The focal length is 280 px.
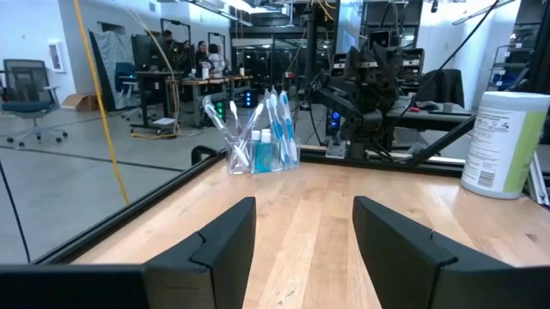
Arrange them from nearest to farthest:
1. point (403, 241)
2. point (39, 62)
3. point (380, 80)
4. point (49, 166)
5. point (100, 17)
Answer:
point (403, 241) < point (380, 80) < point (49, 166) < point (39, 62) < point (100, 17)

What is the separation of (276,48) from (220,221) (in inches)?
231.02

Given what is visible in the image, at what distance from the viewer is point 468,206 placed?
1.762 ft

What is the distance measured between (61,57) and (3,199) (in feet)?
13.963

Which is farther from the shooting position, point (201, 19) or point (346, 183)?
point (201, 19)

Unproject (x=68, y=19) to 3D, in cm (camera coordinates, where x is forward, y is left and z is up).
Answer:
(524.7, 398.5, 263.5)

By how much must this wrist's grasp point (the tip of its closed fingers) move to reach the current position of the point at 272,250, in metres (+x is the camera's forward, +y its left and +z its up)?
(0.286, 0.016, -0.113)

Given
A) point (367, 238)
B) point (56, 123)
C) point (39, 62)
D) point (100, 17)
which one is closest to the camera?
point (367, 238)

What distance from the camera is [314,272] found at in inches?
13.99

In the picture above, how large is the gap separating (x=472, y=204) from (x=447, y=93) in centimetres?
310.9

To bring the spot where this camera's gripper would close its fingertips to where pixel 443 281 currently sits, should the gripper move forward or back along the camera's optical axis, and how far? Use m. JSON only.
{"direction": "back", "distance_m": 0.053}

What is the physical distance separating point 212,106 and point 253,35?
543.2 cm

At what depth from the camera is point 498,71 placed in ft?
16.431

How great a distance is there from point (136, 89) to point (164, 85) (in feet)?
4.309

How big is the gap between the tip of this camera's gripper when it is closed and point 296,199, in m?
0.444

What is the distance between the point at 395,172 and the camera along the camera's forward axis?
70.3cm

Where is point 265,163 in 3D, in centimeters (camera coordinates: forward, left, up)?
(68.1, 2.8, -1.5)

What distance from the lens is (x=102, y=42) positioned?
5297 mm

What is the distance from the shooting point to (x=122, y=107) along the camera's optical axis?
5.608 meters

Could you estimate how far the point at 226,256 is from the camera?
0.067m

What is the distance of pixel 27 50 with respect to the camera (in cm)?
503.3

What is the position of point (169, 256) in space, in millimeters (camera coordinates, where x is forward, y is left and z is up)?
(62, 24, -22)

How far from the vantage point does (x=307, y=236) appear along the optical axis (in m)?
0.430

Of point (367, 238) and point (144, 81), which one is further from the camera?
point (144, 81)

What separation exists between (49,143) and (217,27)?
11.850 ft

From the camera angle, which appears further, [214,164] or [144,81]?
[144,81]

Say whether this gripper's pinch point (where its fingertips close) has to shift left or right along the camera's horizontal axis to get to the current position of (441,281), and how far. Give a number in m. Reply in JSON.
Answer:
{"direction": "right", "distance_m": 0.024}
